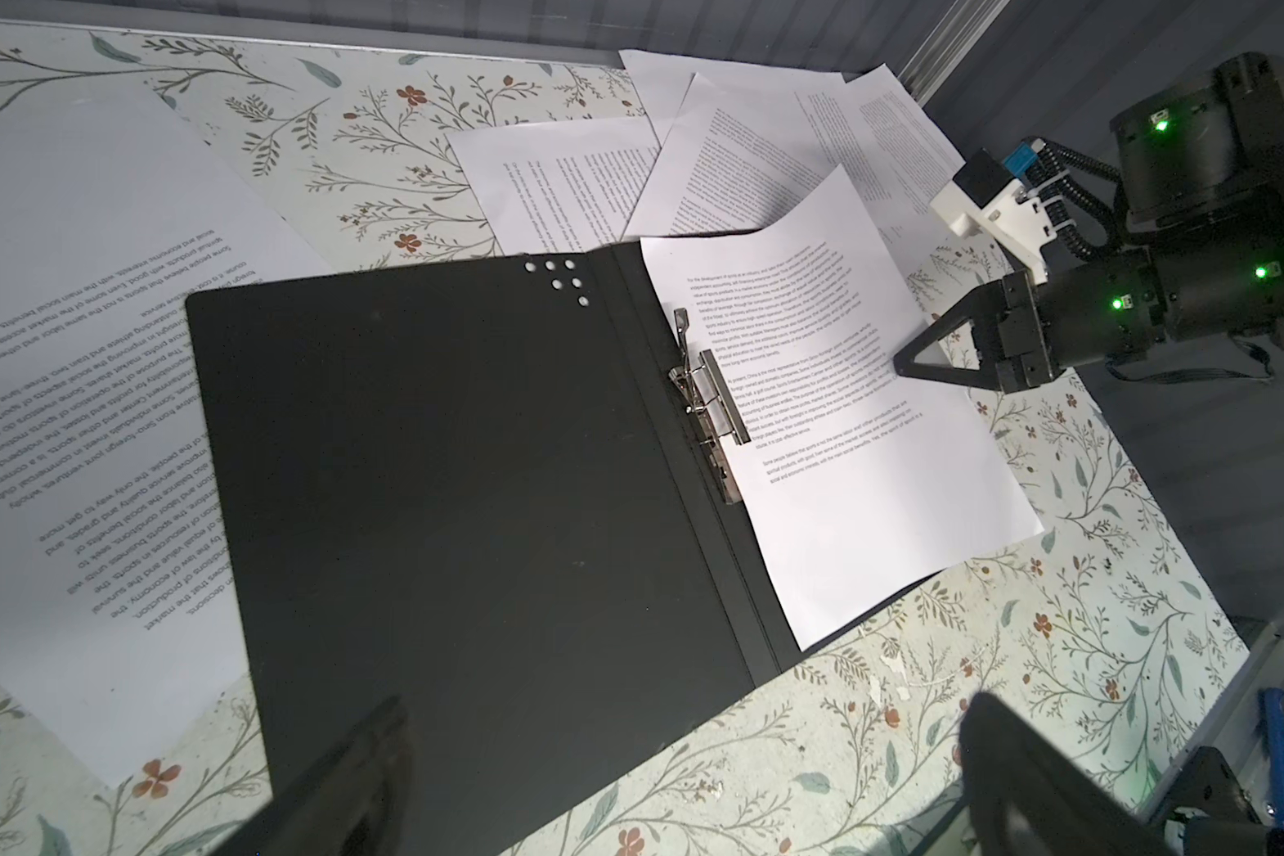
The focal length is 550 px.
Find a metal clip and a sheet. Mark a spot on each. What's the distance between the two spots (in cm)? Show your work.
Metal clip: pixel (699, 381), depth ≈ 40.1 cm
Sheet: pixel (78, 211), depth ≈ 29.6 cm
Offset across the image ≈ 34.6 cm
Depth offset = 40.1 - 29.6 = 10.5 cm
Total distance = sqrt(offset across the image^2 + depth offset^2) = sqrt(34.6^2 + 10.5^2) = 36.2 cm
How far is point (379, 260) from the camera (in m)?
0.35
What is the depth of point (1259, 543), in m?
0.58
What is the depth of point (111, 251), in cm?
29.5
